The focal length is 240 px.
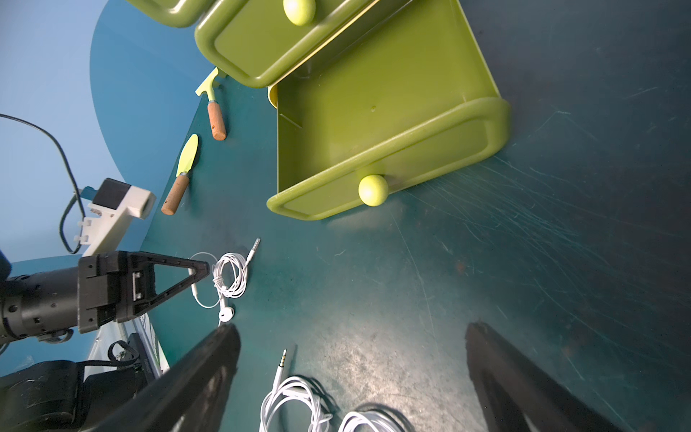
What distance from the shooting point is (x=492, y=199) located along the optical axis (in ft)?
0.59

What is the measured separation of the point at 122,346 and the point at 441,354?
20.91 inches

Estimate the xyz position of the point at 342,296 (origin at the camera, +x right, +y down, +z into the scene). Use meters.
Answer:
(-0.002, 0.080, 0.229)

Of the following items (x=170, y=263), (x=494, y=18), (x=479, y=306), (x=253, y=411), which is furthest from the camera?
(x=170, y=263)

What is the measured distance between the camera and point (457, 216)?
0.19 metres

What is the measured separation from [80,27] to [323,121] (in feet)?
1.81

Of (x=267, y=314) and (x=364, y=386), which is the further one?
(x=267, y=314)

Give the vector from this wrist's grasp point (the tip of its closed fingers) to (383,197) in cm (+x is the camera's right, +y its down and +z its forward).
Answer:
(2.9, -5.6, 9.2)

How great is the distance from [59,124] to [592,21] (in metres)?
0.79

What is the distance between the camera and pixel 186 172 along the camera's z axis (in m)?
0.51

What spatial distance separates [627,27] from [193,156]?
626mm

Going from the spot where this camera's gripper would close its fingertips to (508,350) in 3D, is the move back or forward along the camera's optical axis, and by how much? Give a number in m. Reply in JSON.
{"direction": "back", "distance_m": 0.018}

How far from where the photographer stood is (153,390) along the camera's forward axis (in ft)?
0.20

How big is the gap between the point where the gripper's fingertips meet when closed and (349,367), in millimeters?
135

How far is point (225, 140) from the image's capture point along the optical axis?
0.46 m

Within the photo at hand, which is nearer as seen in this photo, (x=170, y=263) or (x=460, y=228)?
(x=460, y=228)

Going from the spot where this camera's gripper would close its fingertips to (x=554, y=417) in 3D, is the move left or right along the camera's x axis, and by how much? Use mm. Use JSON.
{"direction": "right", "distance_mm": 50}

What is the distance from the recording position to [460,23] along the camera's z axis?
7.87 inches

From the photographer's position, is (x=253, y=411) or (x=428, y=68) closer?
(x=428, y=68)

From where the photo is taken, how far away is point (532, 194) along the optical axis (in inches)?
6.53

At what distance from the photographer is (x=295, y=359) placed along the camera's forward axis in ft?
0.78

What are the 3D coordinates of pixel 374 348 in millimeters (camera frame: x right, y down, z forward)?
(25, 109, 198)

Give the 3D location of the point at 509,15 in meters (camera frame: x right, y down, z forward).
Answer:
(0.142, -0.152, 0.208)

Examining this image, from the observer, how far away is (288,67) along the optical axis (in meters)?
0.23

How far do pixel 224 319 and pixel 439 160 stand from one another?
0.31 metres

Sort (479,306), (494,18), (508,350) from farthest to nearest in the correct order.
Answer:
(494,18), (479,306), (508,350)

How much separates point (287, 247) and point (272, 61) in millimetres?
183
